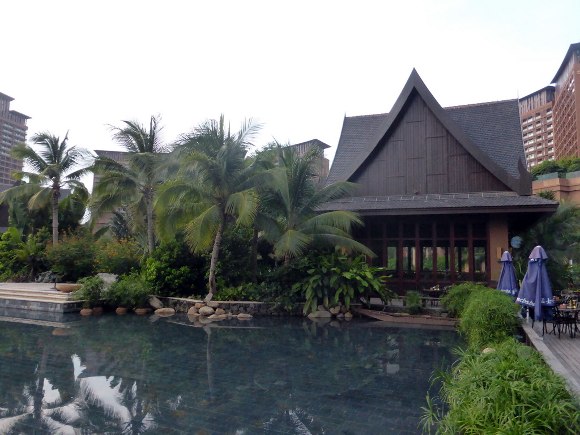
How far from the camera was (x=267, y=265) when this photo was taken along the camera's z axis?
50.0 ft

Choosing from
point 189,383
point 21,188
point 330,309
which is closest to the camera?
point 189,383

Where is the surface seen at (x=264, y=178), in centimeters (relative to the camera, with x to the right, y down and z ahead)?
(-72, -111, 1241)

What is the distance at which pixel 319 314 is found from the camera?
41.2 ft

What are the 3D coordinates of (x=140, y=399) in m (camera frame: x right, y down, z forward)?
(-1.80, 2.20, 5.25)

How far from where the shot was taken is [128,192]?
16141 millimetres

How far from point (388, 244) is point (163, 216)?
7.65m

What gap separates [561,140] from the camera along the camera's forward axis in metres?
66.4

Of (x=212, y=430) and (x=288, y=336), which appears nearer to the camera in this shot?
(x=212, y=430)

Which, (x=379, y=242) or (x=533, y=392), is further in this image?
(x=379, y=242)

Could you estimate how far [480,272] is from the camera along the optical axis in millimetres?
15383

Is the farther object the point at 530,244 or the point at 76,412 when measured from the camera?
the point at 530,244

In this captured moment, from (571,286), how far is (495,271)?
773cm

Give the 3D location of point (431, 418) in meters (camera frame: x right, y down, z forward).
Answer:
(1.22, 1.74, 3.77)

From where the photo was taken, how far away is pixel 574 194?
34.4 m

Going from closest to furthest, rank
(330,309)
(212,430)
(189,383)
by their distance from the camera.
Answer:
(212,430), (189,383), (330,309)

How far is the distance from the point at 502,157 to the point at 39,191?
19.2 m

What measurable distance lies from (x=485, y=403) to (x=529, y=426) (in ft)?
1.12

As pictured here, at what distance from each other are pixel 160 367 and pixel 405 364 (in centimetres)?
393

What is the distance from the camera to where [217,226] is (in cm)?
1290

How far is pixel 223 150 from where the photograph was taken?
1220 cm

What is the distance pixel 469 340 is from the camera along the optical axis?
763 cm

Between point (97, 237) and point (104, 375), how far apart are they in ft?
56.5
